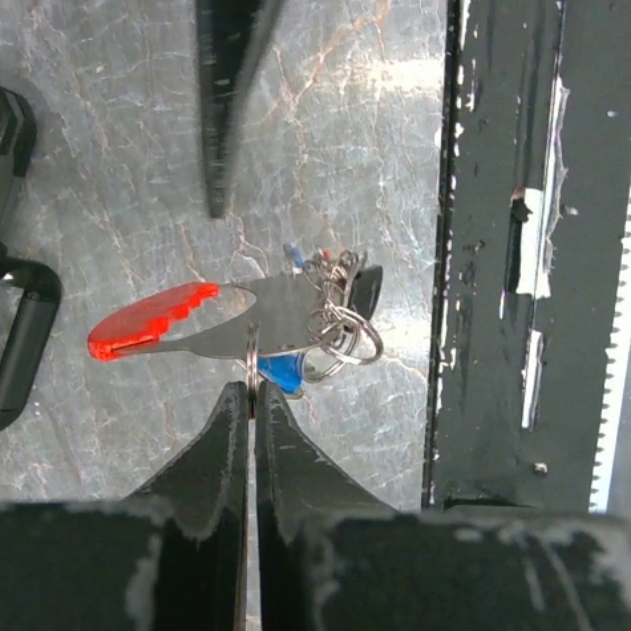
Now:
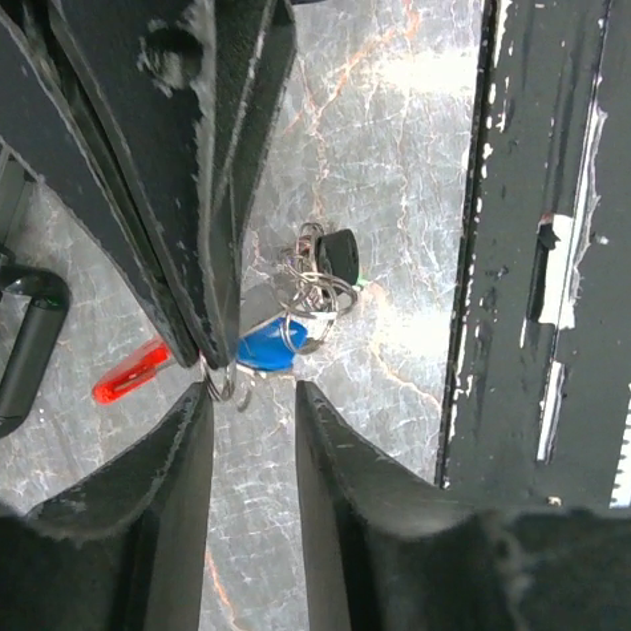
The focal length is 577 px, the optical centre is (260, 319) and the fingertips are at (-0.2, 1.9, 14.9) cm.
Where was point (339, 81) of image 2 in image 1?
[314, 69]
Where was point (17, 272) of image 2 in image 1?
[10, 265]
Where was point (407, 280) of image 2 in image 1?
[388, 258]
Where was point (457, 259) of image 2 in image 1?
[435, 236]
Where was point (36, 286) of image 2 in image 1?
[28, 279]
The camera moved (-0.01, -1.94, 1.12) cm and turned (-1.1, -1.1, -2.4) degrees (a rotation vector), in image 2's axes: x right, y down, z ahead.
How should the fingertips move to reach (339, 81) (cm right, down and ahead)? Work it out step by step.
Match in image 1: (314, 69)
Lens distortion: small
Without the rotation = (314, 69) rotated by (1.1, 1.1, 2.4) degrees = (336, 58)
Shift in y = 58 − 81 = -23 px
Pixels from centre = 58 − 319 = -261 px
Depth = (focal length × move down − pixels from centre × move ahead) ÷ shift = (577 × (-1.94) − (-261) × 1.12) ÷ (-23) = (-1119.38 − (-292.32)) ÷ (-23) = -827.06 ÷ (-23) = 36.0 cm
Right of the camera = (x − centre x) × depth ÷ focal length = (339 − 260) × 36.0 ÷ 577 = 4.9 cm
Down from the camera = (y − centre y) × depth ÷ focal length = (81 − 319) × 36.0 ÷ 577 = -14.8 cm
Offset = (right, down, depth) − fingertips = (4.9, -14.8, 36.0) − (-0.2, 1.9, 14.9) = (5.1, -16.7, 21.1) cm
Between the fingers? no
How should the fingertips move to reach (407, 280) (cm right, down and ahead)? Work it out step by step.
Match in image 1: (388, 258)
Lens distortion: small
Without the rotation = (388, 258) rotated by (1.1, 1.1, 2.4) degrees = (403, 252)
Shift in y = 252 − 280 = -28 px
Pixels from centre = 252 − 319 = -67 px
Depth = (focal length × move down − pixels from centre × move ahead) ÷ shift = (577 × (-1.94) − (-67) × 1.12) ÷ (-28) = (-1119.38 − (-75.04)) ÷ (-28) = -1044.34 ÷ (-28) = 37.3 cm
Right of the camera = (x − centre x) × depth ÷ focal length = (407 − 260) × 37.3 ÷ 577 = 9.5 cm
Down from the camera = (y − centre y) × depth ÷ focal length = (280 − 319) × 37.3 ÷ 577 = -2.5 cm
Offset = (right, down, depth) − fingertips = (9.5, -2.5, 37.3) − (-0.2, 1.9, 14.9) = (9.7, -4.4, 22.4) cm
Between the fingers? no
